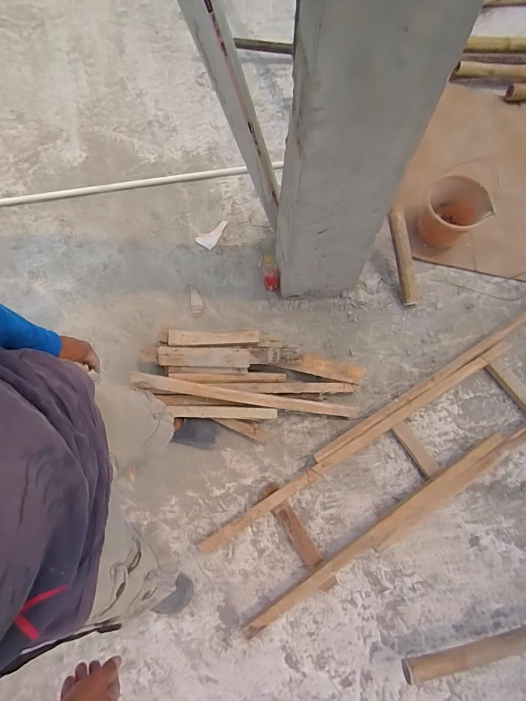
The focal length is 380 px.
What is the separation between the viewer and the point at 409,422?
1.38 metres

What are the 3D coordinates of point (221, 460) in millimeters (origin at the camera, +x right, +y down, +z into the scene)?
(-142, 378, 1297)

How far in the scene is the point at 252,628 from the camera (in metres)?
1.05

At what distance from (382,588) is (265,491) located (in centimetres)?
46.3

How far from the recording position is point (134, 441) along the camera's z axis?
72.0 centimetres

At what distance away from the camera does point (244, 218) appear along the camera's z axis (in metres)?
1.70

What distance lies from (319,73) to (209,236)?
0.93 metres

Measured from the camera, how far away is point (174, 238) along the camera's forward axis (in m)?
1.64

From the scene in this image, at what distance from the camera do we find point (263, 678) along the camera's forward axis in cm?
108.2

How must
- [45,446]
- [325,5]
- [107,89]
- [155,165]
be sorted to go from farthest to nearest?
[107,89]
[155,165]
[325,5]
[45,446]

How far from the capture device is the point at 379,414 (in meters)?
1.28

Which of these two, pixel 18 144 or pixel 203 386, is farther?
pixel 18 144

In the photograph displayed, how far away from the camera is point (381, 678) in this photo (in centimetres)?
109.0

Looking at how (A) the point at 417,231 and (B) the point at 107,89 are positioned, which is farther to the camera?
(B) the point at 107,89

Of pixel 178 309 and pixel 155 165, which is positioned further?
pixel 155 165

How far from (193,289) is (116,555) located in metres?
1.12

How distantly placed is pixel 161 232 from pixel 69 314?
1.697ft

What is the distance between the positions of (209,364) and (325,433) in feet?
1.59

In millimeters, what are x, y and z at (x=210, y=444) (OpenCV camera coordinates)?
(-177, 315, 1273)

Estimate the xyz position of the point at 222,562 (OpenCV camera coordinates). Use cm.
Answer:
(-12.7, 66.0, 117.8)

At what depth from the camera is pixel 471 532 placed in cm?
124.7

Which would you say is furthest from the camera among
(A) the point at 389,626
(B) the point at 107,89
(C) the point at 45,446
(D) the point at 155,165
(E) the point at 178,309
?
(B) the point at 107,89

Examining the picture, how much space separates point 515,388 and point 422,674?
39.04 inches
